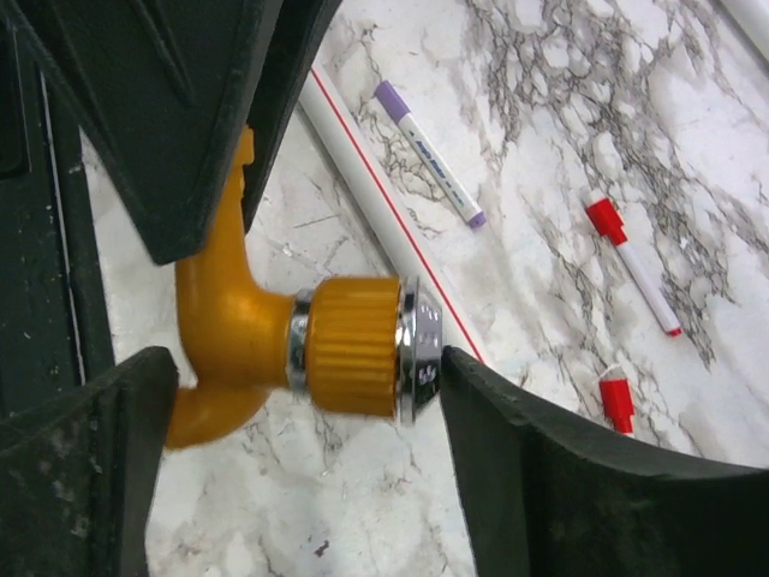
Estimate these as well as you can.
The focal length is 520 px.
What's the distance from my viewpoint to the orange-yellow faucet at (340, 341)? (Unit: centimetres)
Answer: ~12.1 centimeters
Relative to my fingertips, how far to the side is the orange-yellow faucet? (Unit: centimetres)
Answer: 0.9 centimeters right
